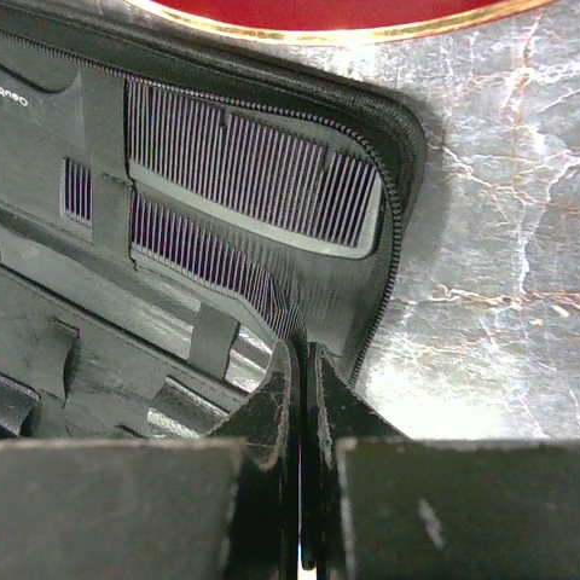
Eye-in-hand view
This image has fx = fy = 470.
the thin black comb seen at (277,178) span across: 0.030 m
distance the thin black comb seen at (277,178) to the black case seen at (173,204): 0.045 m
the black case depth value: 0.167 m
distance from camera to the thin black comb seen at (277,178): 0.146 m
